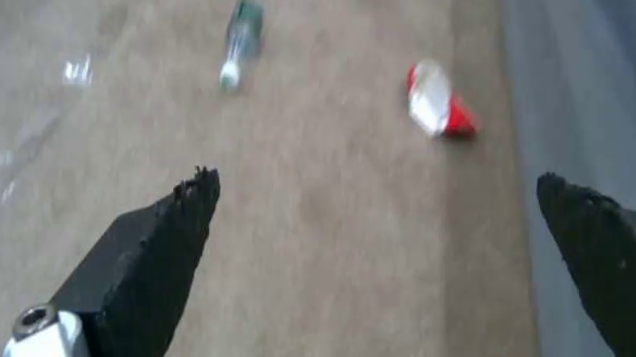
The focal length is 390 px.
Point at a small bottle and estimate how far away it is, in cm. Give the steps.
Location: (243, 30)
Edge pixels: (226, 41), (260, 46)
Size in the image = sqrt((260 - 226)**2 + (46 - 41)**2) = 34 px
Physical size ~ 6.7 cm
Distance from the camera = focal length * physical size / size in the image = 390 * 6.7 / 34 = 76.9 cm
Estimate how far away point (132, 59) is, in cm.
71.6
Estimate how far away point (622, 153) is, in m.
0.402
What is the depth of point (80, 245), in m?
0.512
